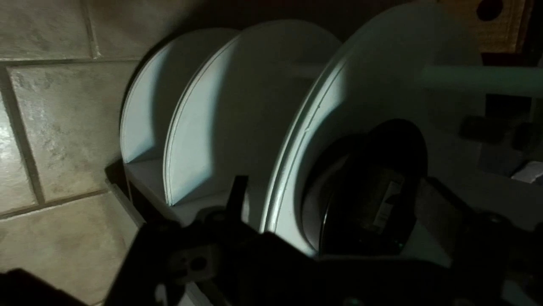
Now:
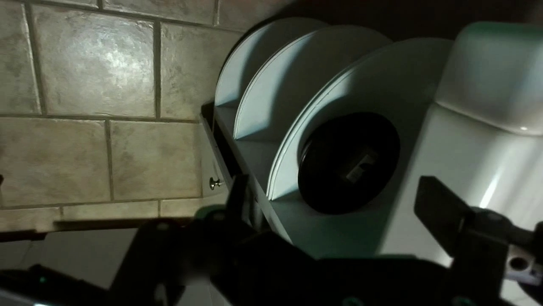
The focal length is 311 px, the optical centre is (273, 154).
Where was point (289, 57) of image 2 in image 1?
[217, 75]
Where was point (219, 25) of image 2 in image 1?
[101, 57]
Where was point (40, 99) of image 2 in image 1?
out of view
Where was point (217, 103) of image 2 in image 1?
[127, 159]
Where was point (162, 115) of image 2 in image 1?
[48, 198]
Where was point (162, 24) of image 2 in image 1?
[10, 69]
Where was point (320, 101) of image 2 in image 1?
[311, 122]
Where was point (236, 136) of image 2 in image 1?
[170, 200]
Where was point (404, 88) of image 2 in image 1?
[400, 76]
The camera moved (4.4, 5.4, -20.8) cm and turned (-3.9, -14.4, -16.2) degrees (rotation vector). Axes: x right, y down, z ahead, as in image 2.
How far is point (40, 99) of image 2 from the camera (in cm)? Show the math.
In image 1: out of view, so can't triangulate
Estimated depth: about 87.8 cm
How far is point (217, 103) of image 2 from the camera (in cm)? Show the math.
In image 1: (127, 159)
Lens distortion: small
With the camera's turn undone = (127, 159) rotated by (3.9, 14.4, 16.2) degrees = (219, 111)
Disparity in y = 111 - 103 = 8 px, too small to triangulate
Estimated depth: about 98.5 cm
